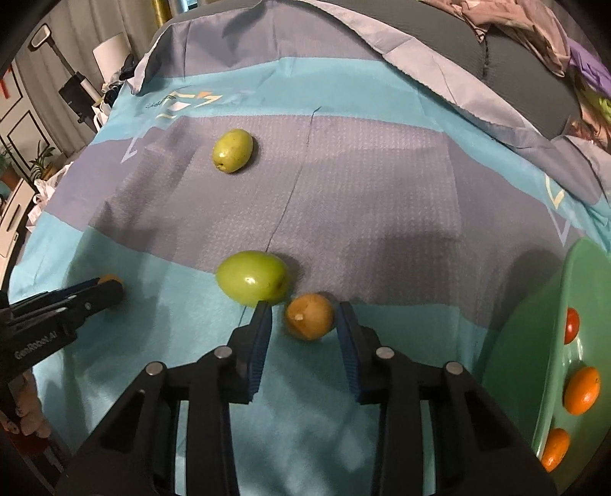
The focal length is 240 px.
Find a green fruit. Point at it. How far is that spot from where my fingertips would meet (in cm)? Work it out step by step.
Where the fingertips would meet: pixel (308, 314), depth ~ 12.9 cm
Green fruit: pixel (251, 277), depth ~ 12.3 cm
Forward = object depth - fingertip depth = 12.3 - 12.9 = -0.6 cm
Right of the fingertips ~ -3.1 cm
Down from the fingertips ~ -2.1 cm
Total distance = sqrt(forward**2 + right**2 + down**2) = sqrt((-0.6)**2 + (-3.1)**2 + (-2.1)**2) = 3.8 cm
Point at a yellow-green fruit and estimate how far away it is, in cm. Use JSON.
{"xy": [232, 150], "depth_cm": 18.4}
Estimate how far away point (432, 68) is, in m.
0.242
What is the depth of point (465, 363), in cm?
10.4
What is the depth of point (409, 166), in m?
0.166
